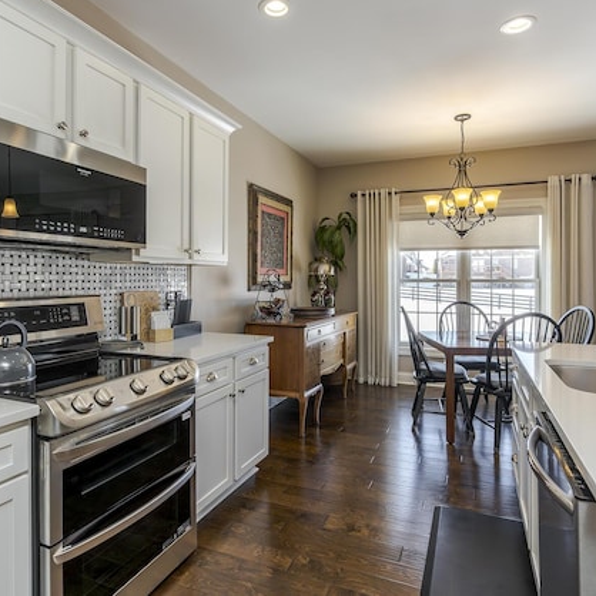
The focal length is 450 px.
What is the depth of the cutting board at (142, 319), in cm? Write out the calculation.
Endpoints: (141, 290), (141, 341)
Actual size ≈ 30.2 cm
Apparent size = 341 - 290 = 51 px
Depth = focal length × actual size / apparent size = 450 × 30.2 / 51 = 266.5 cm
